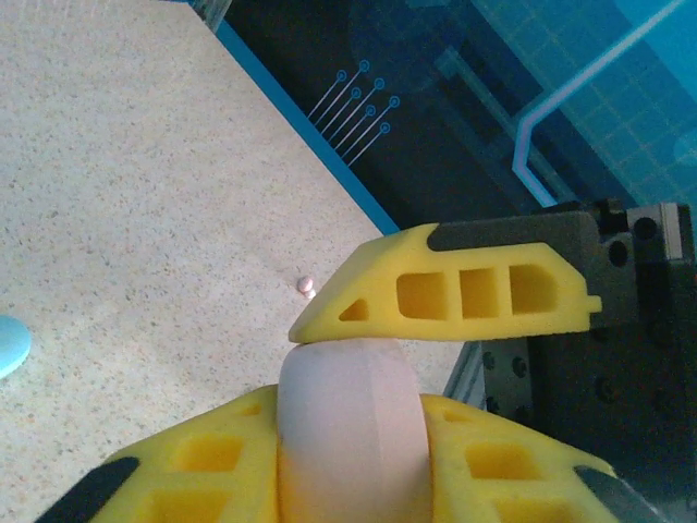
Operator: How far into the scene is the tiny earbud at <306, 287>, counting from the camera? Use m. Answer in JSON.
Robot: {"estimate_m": 0.499}
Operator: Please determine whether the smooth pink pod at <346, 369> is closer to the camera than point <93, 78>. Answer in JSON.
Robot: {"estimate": true}
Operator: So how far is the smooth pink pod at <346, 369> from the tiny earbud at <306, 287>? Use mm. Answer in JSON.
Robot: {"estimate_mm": 427}
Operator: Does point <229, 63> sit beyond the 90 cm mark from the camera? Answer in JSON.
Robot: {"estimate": false}
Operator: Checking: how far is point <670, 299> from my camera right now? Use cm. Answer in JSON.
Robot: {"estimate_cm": 9.3}
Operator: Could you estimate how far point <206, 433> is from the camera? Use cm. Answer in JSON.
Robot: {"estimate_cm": 7.0}
